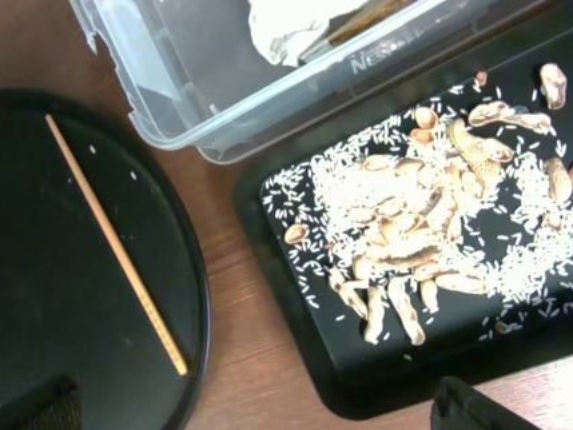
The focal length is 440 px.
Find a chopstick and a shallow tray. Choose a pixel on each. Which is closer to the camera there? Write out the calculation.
Chopstick: at (92, 200), depth ≈ 35.7 cm
Shallow tray: at (371, 378), depth ≈ 31.5 cm
Compare the depths: 31.5 < 35.7
Answer: shallow tray
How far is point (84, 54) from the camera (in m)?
0.359
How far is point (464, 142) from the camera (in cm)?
28.5
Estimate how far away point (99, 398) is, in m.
0.375
